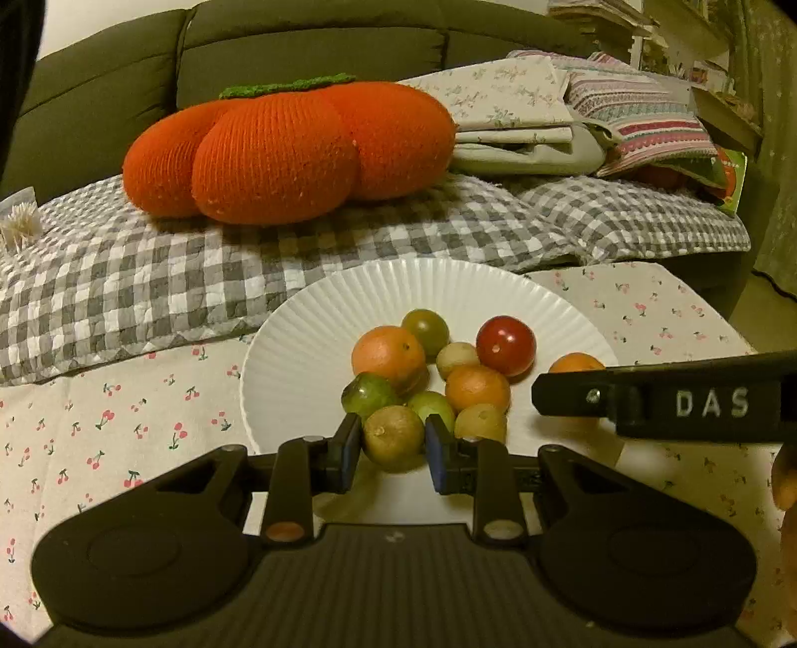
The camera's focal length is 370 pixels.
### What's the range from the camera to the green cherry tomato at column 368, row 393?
7.1 inches.

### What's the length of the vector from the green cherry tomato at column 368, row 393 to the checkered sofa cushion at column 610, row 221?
14.5 inches.

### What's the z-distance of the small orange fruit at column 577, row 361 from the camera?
6.2 inches.

